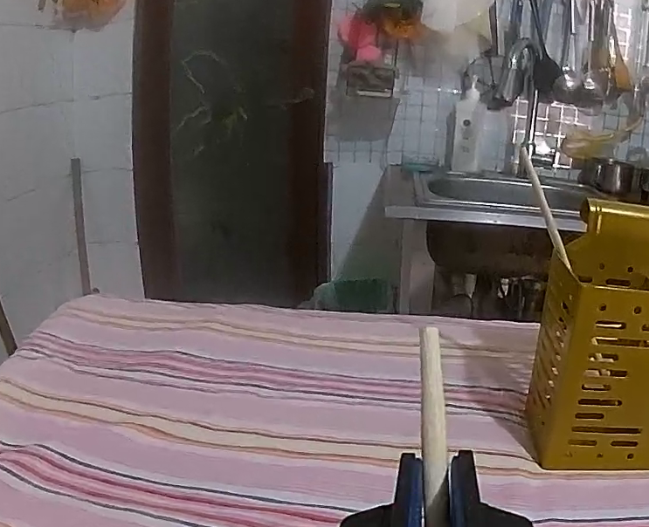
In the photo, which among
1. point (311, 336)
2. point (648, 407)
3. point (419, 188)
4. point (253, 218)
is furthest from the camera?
point (253, 218)

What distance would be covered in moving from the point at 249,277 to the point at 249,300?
0.267 ft

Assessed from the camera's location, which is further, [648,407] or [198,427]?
[198,427]

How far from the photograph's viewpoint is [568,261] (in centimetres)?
31.4

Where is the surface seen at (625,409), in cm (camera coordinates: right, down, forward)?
(18.4, 8.8, 28.7)

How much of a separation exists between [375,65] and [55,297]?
120.5cm

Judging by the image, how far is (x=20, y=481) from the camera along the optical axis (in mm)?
284

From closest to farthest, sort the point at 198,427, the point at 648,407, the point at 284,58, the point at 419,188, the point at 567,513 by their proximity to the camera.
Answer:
the point at 567,513
the point at 648,407
the point at 198,427
the point at 419,188
the point at 284,58

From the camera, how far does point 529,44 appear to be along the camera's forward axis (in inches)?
51.11

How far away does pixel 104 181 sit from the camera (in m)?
1.72

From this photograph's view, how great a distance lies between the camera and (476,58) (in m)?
1.42

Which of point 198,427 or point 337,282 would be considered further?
point 337,282

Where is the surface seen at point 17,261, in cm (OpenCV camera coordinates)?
(-91.2, -3.7, 141.2)

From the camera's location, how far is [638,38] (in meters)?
1.34

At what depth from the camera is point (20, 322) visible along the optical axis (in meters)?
1.42

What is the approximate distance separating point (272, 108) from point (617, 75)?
3.372 feet

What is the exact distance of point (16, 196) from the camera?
1391 mm

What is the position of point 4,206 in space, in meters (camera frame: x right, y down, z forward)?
(-0.921, -0.190, 1.344)

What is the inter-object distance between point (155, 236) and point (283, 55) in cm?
71.5

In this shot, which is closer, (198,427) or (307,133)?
(198,427)

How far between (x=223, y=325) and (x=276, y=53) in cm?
126.2

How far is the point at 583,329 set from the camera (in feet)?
0.91

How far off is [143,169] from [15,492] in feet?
5.09
